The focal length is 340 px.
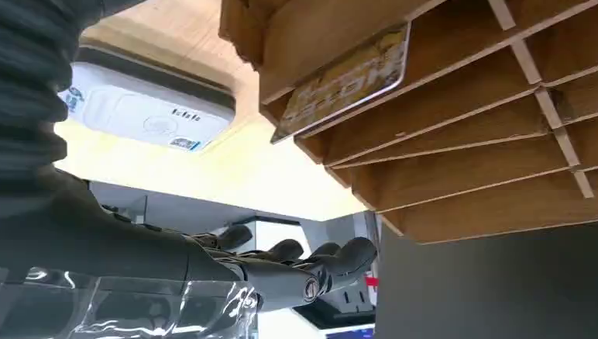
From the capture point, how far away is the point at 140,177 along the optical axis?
45.7 centimetres

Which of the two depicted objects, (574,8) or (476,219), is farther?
(476,219)

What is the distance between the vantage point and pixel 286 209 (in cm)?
65.5

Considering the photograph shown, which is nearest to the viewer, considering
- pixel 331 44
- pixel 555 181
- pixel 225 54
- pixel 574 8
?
pixel 574 8

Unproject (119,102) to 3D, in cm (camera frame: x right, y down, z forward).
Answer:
(-13.2, -5.0, 24.3)

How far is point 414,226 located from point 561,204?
7.8 centimetres

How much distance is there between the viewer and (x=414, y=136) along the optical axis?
16.8 cm

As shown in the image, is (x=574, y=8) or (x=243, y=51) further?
(x=243, y=51)

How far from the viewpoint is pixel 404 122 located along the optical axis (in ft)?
0.52

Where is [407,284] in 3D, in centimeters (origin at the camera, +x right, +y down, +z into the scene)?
(9.0, 9.6, 28.0)

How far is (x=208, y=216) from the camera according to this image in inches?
135.55

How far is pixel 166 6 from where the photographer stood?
0.20 m

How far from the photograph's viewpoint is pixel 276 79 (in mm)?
155

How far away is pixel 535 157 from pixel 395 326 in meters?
0.18

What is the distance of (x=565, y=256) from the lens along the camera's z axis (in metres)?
0.21

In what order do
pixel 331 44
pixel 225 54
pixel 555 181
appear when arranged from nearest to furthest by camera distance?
pixel 331 44 < pixel 555 181 < pixel 225 54

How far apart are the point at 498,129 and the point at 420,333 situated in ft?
0.58

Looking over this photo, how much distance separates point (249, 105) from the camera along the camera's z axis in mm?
306

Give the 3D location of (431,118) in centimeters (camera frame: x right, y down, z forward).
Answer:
(5.9, -2.3, 14.9)

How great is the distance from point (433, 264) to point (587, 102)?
173 mm

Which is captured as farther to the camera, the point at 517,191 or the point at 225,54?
the point at 225,54

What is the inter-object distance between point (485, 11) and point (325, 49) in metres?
0.06

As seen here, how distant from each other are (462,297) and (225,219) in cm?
345.0
